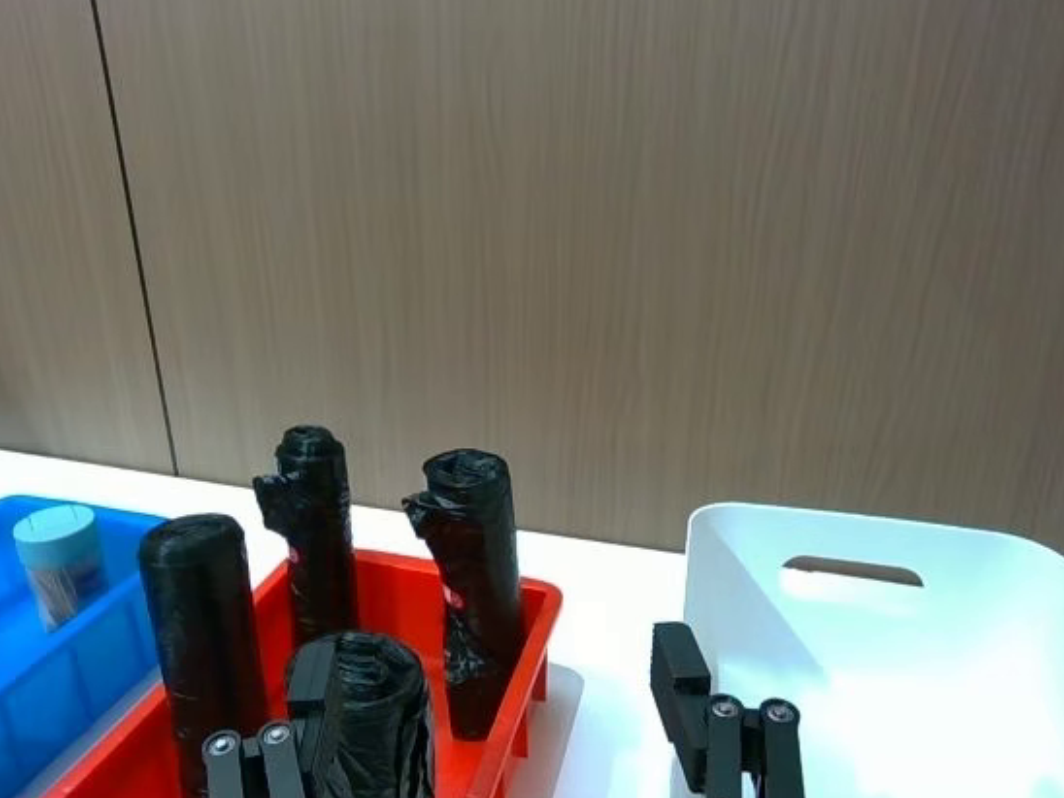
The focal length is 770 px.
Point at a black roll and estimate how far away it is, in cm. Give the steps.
Pixel: (195, 565)
Opposite edges: (164, 677), (259, 664)
Size in pixels = √((259 − 164)² + (677 − 664)²) = 96 px
Real size ≈ 4.1 cm
Depth = focal length × real size / size in pixels = 770 × 4.1 / 96 = 32.9 cm
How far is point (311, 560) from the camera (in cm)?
44.8
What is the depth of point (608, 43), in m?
0.511
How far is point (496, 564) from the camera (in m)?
0.400
